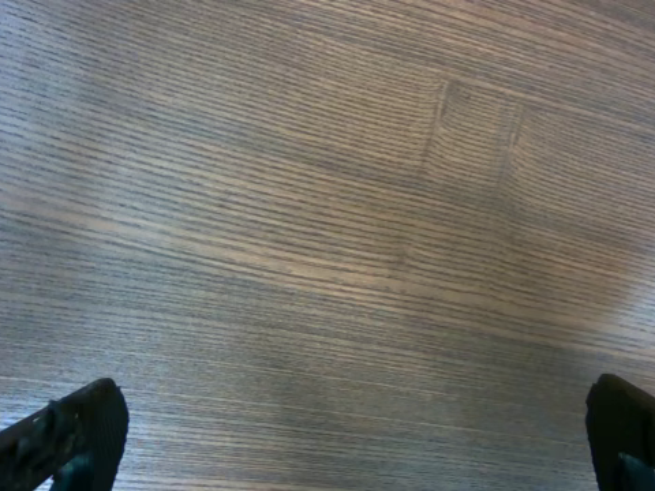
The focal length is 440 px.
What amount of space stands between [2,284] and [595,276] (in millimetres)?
248

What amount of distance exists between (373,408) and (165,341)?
0.296 feet

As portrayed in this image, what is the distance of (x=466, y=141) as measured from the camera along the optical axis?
188 mm

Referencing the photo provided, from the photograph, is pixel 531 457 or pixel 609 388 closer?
pixel 609 388

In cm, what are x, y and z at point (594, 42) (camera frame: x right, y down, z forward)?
(12.1, -9.2, 19.2)

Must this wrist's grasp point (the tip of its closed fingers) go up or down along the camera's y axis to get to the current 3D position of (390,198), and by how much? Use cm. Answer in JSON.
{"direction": "up", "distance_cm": 5.4}

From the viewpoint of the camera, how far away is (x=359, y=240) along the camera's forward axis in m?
0.185

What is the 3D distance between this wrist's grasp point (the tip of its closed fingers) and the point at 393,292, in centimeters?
9.7

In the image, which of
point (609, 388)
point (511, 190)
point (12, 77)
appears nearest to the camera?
point (609, 388)

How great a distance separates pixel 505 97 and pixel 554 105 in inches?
0.96

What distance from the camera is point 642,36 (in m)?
0.195

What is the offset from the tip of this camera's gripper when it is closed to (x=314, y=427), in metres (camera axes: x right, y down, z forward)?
(-0.011, 0.043, 0.093)

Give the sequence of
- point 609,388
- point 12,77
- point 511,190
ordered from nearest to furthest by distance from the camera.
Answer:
point 609,388 < point 12,77 < point 511,190

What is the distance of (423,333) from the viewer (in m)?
0.191

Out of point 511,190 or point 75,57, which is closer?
point 75,57

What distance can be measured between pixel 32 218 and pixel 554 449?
0.245 m

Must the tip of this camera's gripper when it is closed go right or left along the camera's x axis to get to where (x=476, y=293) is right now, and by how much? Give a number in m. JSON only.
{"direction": "right", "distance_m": 0.061}

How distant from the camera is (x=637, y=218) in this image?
201 mm

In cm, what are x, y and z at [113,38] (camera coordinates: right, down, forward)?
(-7.8, -7.6, 16.8)

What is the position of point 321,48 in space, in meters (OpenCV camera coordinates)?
(-0.002, -0.079, 0.177)

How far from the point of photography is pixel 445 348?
0.193m

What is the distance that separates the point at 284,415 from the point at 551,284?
133mm

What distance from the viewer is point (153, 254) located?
175 millimetres

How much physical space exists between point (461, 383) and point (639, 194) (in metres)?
0.124

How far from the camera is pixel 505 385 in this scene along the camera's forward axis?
7.80 inches

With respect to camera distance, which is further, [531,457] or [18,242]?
[531,457]

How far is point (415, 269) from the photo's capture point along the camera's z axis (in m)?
0.189
